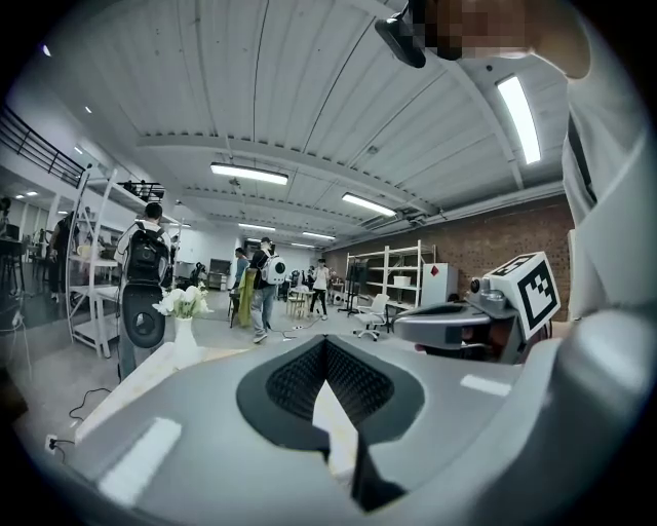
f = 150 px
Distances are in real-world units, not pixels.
Between the spot at (334, 301) and the spot at (284, 233), the distance is 3.03 m.
From the lens, the spot at (284, 233) is about 5.47 m away.
Between the spot at (343, 189) and the spot at (380, 269), the lens is nearest to the spot at (343, 189).
The estimated depth of the spot at (334, 301) from the camera is 5.41 m.
The camera is separated from the spot at (353, 220) by 4.61 m.
Seen from the camera, the spot at (392, 135) lies at a depth of 1.59 m.
